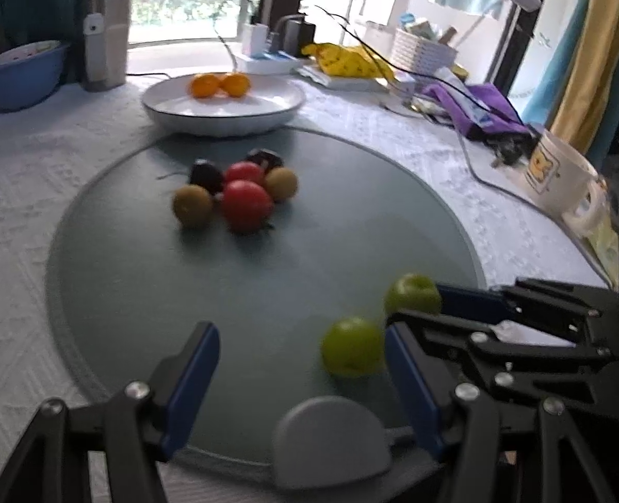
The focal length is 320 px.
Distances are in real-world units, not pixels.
Distance (the spot at pixel (x=143, y=402), the spot at pixel (x=278, y=209)): 7 in
more distant of the spot at pixel (x=403, y=334) / the spot at pixel (x=356, y=354): the spot at pixel (x=356, y=354)
the spot at pixel (x=278, y=209)/the spot at pixel (x=143, y=402) closer to camera: the spot at pixel (x=143, y=402)
